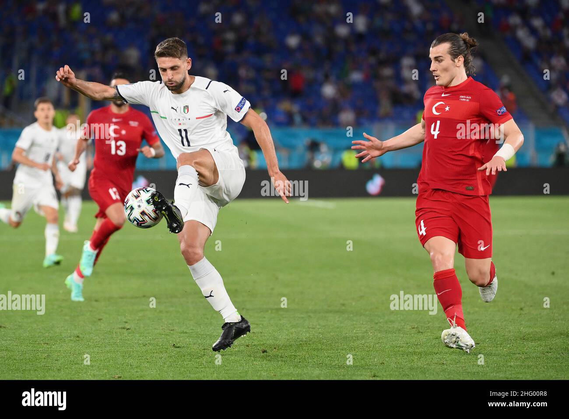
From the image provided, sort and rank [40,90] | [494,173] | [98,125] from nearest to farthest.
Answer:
[494,173] → [98,125] → [40,90]

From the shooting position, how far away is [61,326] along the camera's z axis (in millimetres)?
13742

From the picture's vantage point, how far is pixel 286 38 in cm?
6278

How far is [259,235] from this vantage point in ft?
98.5

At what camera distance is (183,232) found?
38.4 ft

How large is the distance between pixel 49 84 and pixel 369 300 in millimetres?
35844

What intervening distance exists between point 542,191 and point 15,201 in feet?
92.9

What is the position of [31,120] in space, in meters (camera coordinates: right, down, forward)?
(-8.30, -2.91, 51.00)

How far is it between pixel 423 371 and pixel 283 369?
37.2 inches

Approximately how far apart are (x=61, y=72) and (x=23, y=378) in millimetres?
2846

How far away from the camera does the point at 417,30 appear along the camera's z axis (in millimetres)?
64562

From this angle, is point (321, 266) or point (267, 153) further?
point (321, 266)

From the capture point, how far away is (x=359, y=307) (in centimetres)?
1565

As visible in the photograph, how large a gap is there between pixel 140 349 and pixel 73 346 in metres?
0.63

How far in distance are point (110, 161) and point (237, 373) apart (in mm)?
8146

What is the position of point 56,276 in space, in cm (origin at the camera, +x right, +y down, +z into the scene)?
(-296, 87, 2017)

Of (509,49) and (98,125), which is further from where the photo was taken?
(509,49)

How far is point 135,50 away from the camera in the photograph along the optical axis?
185ft

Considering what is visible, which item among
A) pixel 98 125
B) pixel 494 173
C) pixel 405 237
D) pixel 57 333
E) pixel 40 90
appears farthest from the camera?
pixel 40 90

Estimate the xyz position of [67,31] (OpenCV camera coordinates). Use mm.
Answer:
(-8040, -6567, 57469)

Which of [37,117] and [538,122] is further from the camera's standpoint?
[538,122]

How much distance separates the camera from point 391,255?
78.7 ft

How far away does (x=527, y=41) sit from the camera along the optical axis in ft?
212
